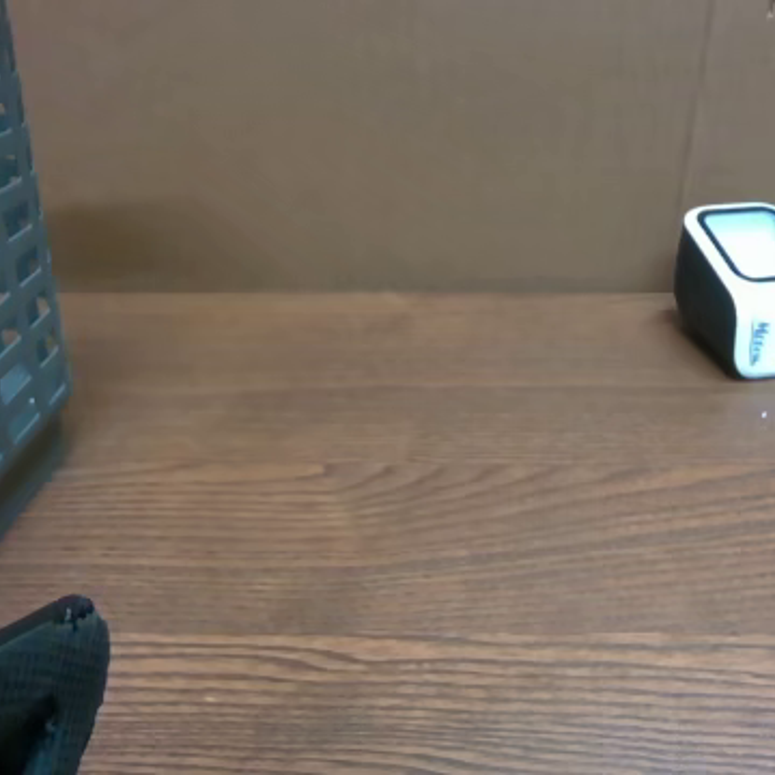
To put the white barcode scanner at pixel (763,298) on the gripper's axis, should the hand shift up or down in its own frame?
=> down
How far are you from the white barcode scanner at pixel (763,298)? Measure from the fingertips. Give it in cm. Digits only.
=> 42.4
